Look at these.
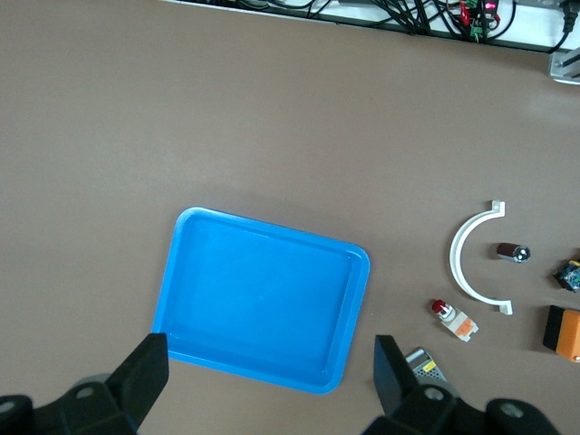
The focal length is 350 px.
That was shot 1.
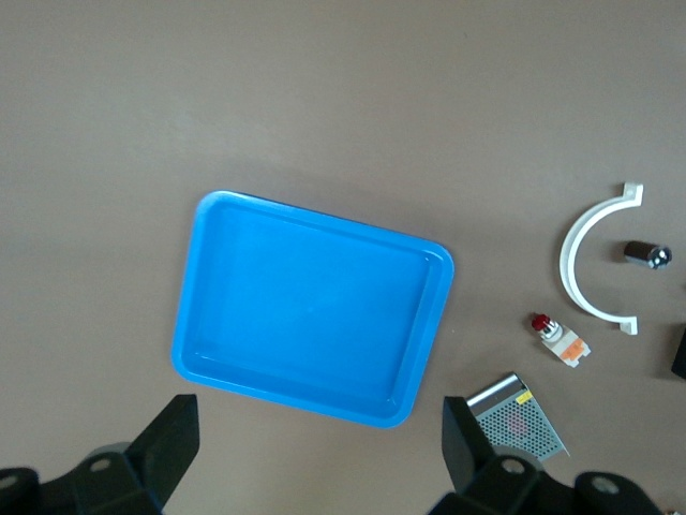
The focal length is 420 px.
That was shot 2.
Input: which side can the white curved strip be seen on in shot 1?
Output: Right
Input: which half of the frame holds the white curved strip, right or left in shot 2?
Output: Right
